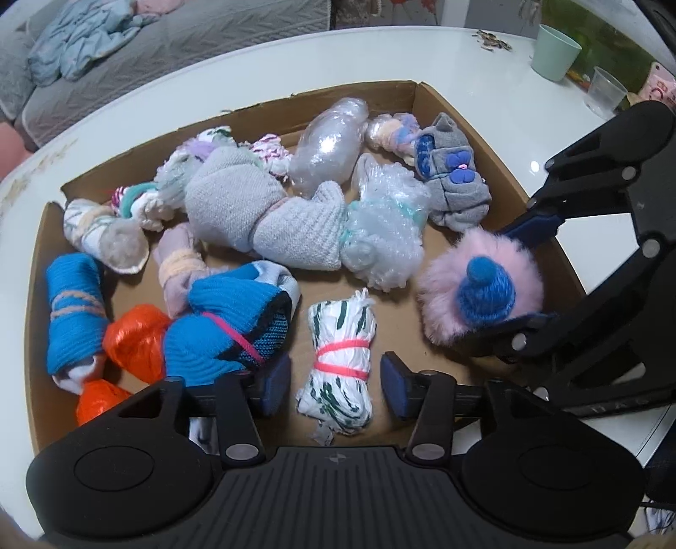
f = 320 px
- how far away is point <395, 327> from the camera in this shot
In cm, please.
- ~16.9 cm.
- What is the depth value of point <346, 143> in cm?
- ~18.4 cm.
- Can you tell if point <590, 316> is closer to the camera than point <322, 144>? True or false?
- True.
